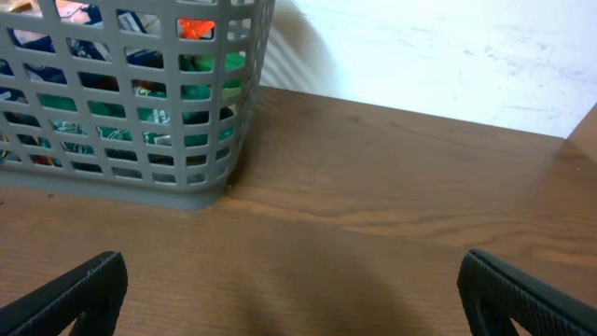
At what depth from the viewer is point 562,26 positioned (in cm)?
51.5

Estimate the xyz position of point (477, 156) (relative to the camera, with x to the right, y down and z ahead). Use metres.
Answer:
(0.308, -0.017, 0.511)

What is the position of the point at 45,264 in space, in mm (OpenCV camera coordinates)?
(-207, 81, 248)

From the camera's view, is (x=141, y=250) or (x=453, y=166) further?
(x=453, y=166)

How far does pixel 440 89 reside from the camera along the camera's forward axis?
1.942 ft

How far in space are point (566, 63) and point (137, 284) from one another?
750 mm

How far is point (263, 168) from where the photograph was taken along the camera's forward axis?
396 mm

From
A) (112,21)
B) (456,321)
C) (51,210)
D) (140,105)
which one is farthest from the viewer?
(51,210)

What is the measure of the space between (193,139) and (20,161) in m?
0.165

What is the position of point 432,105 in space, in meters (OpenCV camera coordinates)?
(0.278, -0.123, 0.613)

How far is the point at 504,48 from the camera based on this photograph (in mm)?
540

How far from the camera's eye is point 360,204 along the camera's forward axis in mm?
368

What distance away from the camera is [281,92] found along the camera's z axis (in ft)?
1.964

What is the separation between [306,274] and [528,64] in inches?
22.81

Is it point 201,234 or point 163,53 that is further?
point 201,234

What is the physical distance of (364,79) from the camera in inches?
23.29

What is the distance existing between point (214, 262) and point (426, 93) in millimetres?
521

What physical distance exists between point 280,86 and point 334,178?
288 millimetres

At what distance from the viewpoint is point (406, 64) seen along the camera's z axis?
1.867 ft

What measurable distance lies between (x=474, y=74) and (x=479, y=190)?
0.263 metres

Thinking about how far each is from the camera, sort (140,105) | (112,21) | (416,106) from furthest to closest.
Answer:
(416,106)
(140,105)
(112,21)

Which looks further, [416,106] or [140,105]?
[416,106]

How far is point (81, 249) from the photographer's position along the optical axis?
0.263 m
